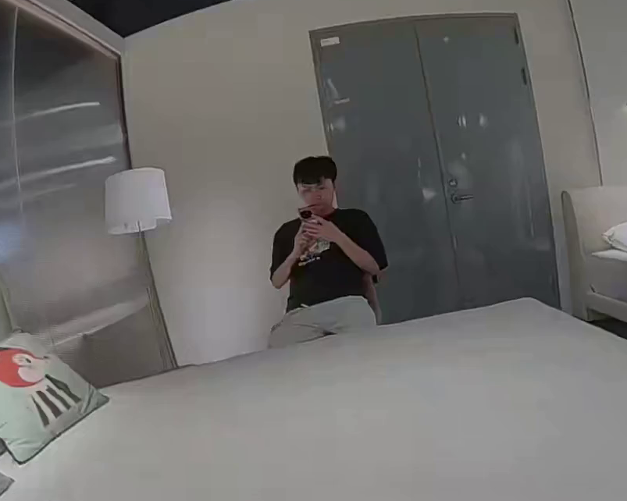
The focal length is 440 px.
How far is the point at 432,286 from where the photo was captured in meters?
3.01

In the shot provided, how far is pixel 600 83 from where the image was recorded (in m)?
2.81

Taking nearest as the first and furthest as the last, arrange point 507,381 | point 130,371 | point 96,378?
point 507,381
point 96,378
point 130,371

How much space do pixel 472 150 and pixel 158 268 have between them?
2.32m

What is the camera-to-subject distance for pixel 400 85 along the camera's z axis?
3014mm

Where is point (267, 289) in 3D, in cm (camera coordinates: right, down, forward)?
(-32.0, 26.2, 310.8)

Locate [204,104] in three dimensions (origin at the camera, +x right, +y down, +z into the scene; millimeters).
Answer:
(-804, -1069, 3162)

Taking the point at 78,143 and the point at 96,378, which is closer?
the point at 96,378

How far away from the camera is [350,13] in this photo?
3042 mm

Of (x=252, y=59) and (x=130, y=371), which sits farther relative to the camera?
(x=252, y=59)

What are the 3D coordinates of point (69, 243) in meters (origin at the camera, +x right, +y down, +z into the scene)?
(-1.363, -0.129, 2.336)

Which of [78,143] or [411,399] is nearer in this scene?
[411,399]

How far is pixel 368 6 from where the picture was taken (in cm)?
302.7

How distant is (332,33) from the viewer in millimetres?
3060

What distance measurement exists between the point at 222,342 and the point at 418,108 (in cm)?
210.9

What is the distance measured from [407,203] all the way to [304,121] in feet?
2.98

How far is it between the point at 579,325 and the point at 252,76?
9.266 feet

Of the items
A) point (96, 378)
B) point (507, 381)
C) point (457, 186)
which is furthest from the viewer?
point (457, 186)

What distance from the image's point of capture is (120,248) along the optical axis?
285.6cm

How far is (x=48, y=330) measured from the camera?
1.98m

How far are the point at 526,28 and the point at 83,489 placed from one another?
3.60m

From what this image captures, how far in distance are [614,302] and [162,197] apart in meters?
2.73

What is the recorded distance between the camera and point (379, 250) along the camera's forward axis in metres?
2.05
